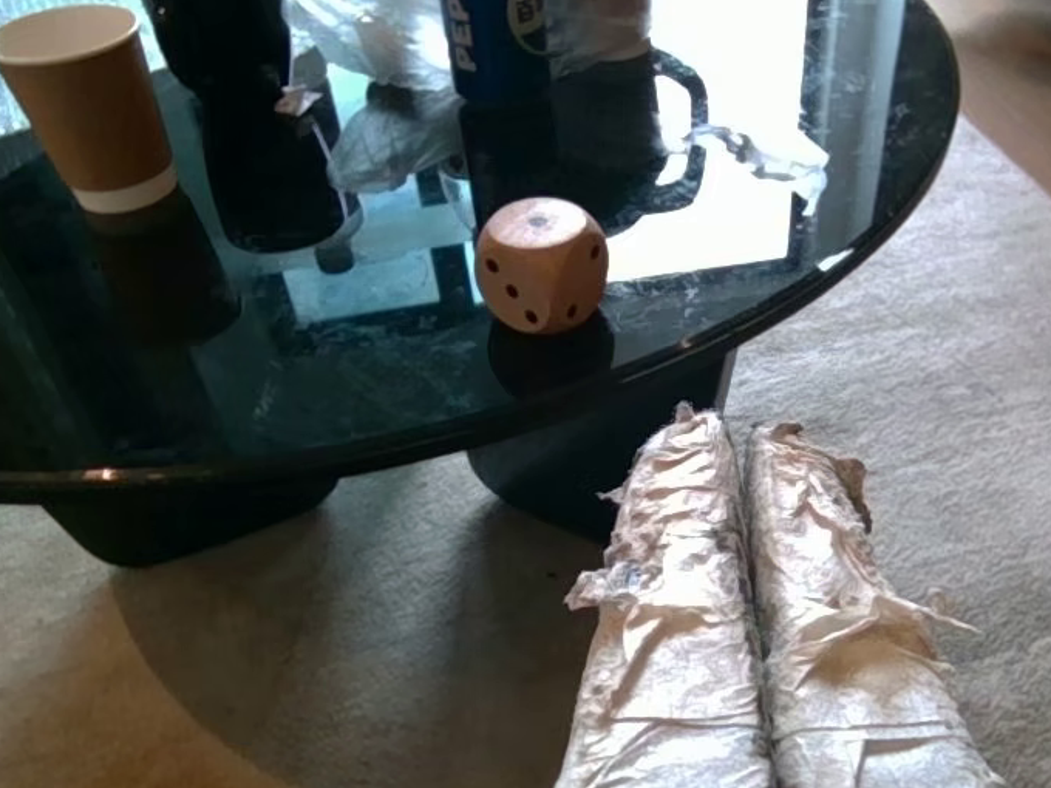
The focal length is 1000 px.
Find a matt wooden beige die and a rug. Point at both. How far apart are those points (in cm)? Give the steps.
Matt wooden beige die: at (541, 246), depth: about 46.8 cm
Rug: at (224, 743), depth: about 85.4 cm
Offset in the image plane: about 45.1 cm
Depth offset = 85.4 - 46.8 = 38.6 cm
Distance = sqrt(offset in the image plane^2 + depth offset^2) = sqrt(45.1^2 + 38.6^2) = 59.4 cm
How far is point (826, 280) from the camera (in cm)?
54.4
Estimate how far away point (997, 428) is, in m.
1.10
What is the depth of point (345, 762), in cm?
83.9
